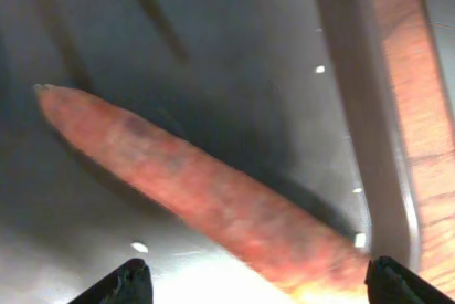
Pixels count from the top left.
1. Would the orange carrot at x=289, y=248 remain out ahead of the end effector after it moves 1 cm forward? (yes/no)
Yes.
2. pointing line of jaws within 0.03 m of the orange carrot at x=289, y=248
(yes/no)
Yes.
